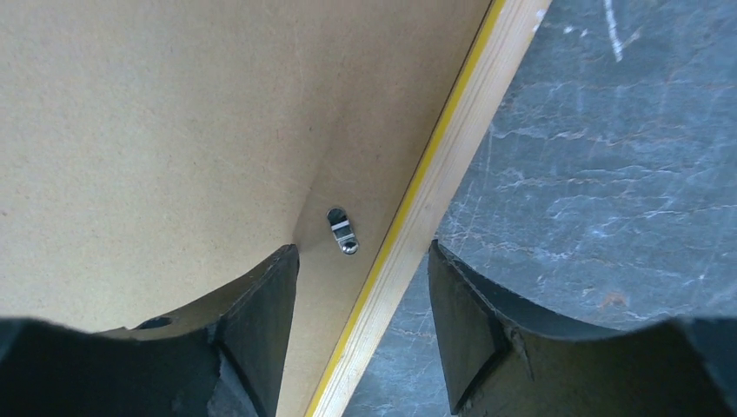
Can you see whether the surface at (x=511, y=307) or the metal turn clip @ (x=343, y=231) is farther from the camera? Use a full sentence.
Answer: Comparing how far the surface at (x=511, y=307) and the metal turn clip @ (x=343, y=231) are from the camera, the farther is the metal turn clip @ (x=343, y=231).
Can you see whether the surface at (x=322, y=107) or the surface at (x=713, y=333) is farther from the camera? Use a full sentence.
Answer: Comparing how far the surface at (x=322, y=107) and the surface at (x=713, y=333) are from the camera, the farther is the surface at (x=322, y=107).
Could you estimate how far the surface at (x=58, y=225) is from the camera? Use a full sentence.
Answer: In this image, the depth of the surface at (x=58, y=225) is roughly 5.6 inches.
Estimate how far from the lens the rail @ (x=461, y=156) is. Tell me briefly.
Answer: The rail @ (x=461, y=156) is at a depth of 5.7 inches.
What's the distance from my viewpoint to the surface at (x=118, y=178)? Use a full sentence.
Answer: Measured from the camera, the surface at (x=118, y=178) is 5.4 inches away.
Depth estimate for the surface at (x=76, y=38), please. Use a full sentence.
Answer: The camera sees the surface at (x=76, y=38) at a depth of 4.7 inches.
